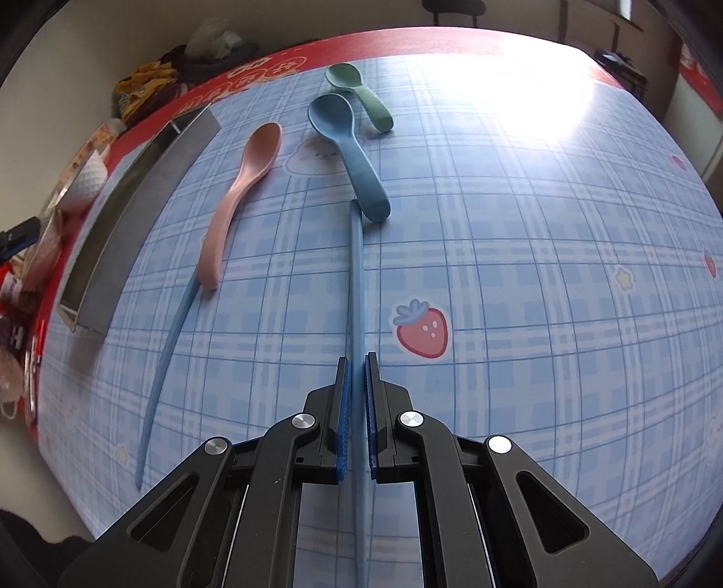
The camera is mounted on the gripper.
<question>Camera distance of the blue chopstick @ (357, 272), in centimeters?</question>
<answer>14.8 cm.</answer>
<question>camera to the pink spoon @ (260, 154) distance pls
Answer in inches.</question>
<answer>7.7 in.</answer>
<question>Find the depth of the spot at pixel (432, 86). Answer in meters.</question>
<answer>0.213 m.</answer>
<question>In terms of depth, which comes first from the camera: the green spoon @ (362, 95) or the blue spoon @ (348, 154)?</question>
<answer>The blue spoon.</answer>
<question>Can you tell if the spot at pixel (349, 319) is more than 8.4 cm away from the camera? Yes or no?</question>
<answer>Yes.</answer>
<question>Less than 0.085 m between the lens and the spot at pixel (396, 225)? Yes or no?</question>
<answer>No.</answer>
